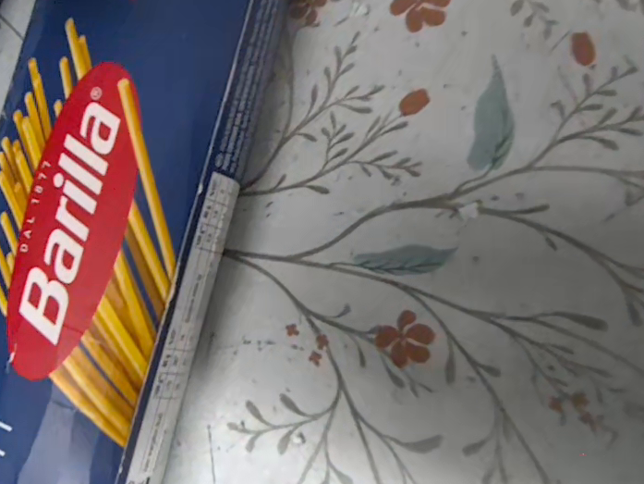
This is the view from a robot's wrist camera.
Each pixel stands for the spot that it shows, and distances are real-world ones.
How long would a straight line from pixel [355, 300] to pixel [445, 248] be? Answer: Close to 3.0 centimeters.
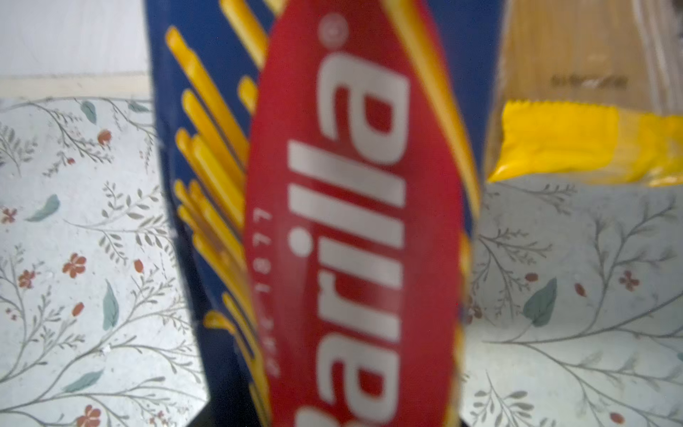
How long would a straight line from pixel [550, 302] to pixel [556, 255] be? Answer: Close to 3.0 centimeters.
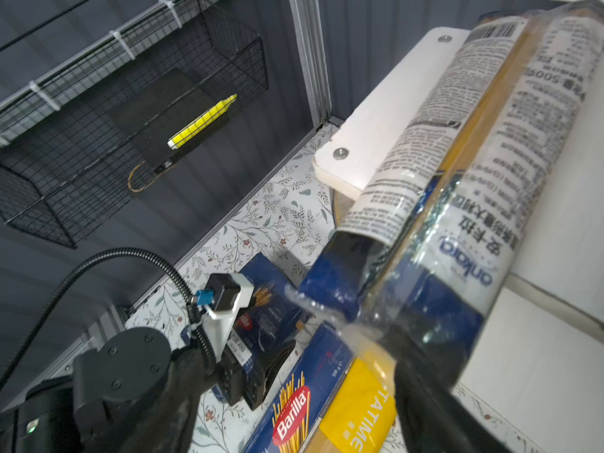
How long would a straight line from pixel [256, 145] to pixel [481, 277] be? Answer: Close to 63.0 centimeters.
